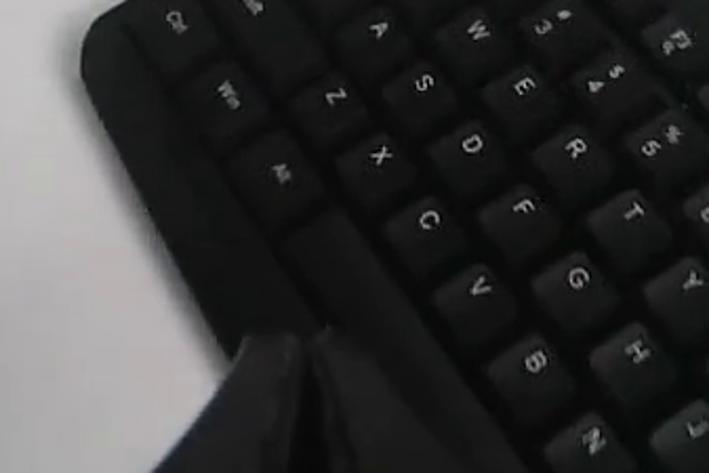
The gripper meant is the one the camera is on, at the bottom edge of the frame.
**lateral delta fingertips to the keyboard located at (444,118)
In cm, please.**
Should be 3.6 cm to the right.

**how far is the keyboard located at (444,118) in front of gripper along the direction its pointing
In cm, please.**
I'd say 13.0 cm.

